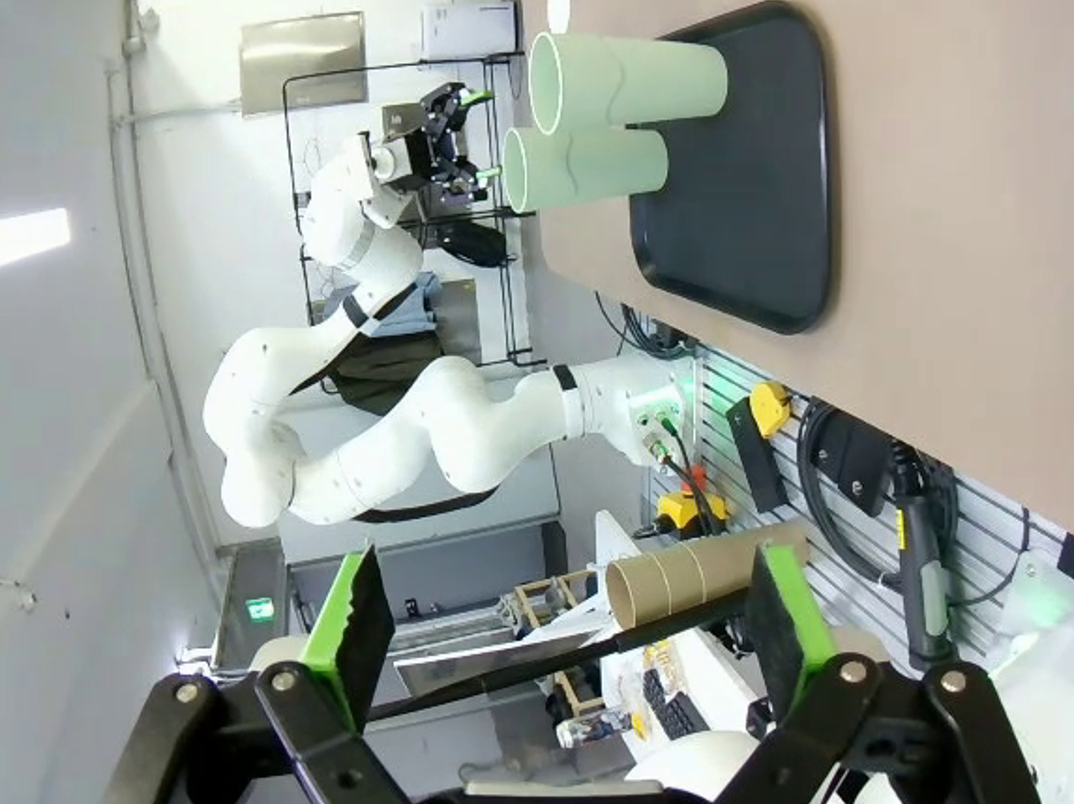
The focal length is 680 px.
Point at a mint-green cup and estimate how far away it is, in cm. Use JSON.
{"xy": [581, 165], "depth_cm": 63.9}
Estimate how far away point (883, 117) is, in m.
0.384
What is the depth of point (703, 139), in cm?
60.2
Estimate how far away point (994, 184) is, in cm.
31.4
